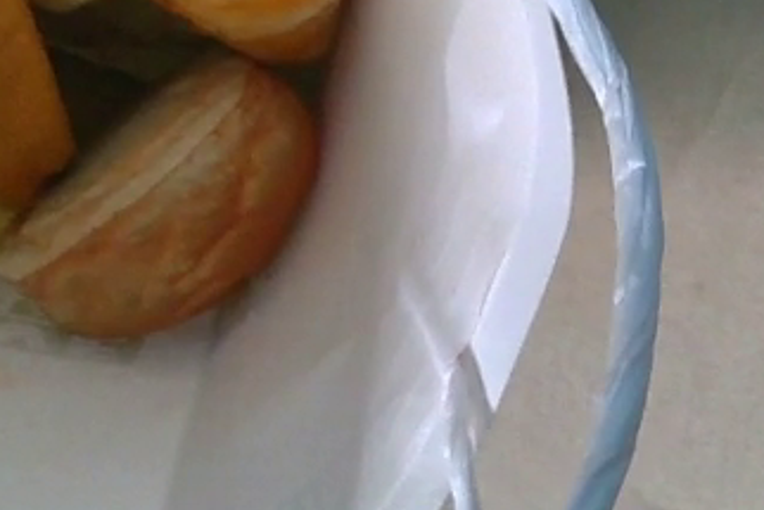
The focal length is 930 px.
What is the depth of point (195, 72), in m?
0.195
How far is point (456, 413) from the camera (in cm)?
12.0
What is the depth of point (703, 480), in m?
0.208
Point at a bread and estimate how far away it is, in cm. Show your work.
Location: (169, 212)
Edge pixels: (53, 316), (300, 101)
Size in the image = √((300 - 53)² + (316 - 101)²) = 327 px
Physical size ≈ 6.9 cm
Distance from the camera = focal length × physical size / size in the image = 930 × 6.9 / 327 = 19.6 cm
